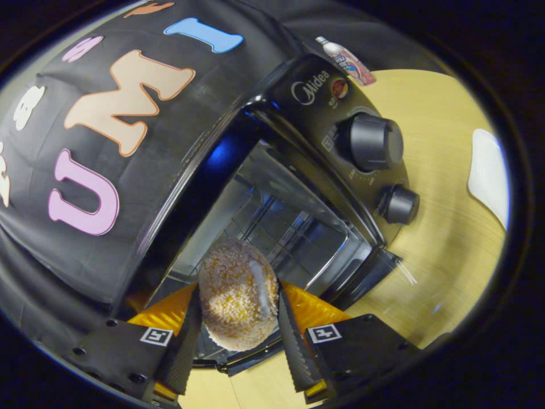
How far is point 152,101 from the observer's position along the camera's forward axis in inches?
14.83

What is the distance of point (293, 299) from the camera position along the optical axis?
4.19 inches

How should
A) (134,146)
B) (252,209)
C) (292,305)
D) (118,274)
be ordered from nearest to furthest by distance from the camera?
(292,305) < (252,209) < (134,146) < (118,274)

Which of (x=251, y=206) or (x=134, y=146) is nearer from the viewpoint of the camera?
(x=251, y=206)

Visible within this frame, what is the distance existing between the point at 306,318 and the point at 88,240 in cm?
76.0

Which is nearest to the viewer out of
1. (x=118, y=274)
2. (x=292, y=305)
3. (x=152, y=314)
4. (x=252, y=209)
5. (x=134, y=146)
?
(x=152, y=314)

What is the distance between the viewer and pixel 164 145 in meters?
0.453

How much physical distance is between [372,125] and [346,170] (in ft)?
0.104

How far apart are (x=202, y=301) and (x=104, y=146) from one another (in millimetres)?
582

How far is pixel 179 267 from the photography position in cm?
28.0

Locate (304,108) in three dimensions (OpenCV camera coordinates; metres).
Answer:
(0.015, -0.047, 0.070)

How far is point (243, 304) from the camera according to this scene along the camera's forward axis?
97mm

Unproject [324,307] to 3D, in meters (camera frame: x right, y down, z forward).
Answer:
(0.035, 0.070, 0.095)

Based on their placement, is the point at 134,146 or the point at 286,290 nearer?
the point at 286,290

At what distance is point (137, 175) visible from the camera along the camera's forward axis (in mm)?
445

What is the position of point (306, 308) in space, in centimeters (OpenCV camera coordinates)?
(2.3, 7.0, 9.5)

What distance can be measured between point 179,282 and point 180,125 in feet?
1.567

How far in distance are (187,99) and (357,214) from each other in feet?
1.867

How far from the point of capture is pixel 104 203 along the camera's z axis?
0.415 meters

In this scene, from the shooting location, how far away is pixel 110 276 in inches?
19.04

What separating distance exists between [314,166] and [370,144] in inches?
1.28

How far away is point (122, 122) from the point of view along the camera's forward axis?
35.7 cm

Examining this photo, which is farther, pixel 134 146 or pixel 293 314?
pixel 134 146
